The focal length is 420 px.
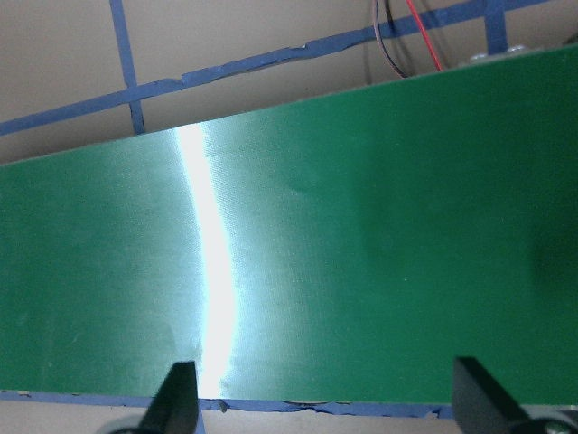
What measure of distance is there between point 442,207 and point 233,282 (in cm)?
11.0

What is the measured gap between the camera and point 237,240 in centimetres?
21.5

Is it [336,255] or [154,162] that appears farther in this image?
[154,162]

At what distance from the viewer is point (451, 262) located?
185mm

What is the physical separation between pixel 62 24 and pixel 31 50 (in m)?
0.036

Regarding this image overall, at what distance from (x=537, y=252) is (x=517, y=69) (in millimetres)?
76

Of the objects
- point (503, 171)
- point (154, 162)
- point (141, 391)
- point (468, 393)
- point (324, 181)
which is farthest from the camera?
point (141, 391)

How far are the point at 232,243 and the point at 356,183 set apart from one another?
0.071 meters

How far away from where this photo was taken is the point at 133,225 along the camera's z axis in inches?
9.17

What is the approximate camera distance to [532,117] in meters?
0.168

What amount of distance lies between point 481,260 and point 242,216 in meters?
0.114

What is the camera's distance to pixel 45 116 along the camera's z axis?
326 mm

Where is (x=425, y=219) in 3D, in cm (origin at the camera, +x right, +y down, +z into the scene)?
(5.9, 0.1, 18.6)

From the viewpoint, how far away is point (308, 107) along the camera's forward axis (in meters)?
0.194

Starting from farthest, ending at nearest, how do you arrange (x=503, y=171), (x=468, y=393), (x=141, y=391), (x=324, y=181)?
1. (x=141, y=391)
2. (x=324, y=181)
3. (x=503, y=171)
4. (x=468, y=393)

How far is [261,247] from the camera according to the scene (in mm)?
211

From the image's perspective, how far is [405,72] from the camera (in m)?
0.243

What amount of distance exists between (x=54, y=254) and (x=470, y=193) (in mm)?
235

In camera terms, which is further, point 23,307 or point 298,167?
point 23,307

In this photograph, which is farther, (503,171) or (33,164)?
(33,164)

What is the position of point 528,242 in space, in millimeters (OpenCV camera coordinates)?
(99, 11, 175)

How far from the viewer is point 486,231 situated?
7.06 inches

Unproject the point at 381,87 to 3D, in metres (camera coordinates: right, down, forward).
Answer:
(0.039, -0.056, 0.183)
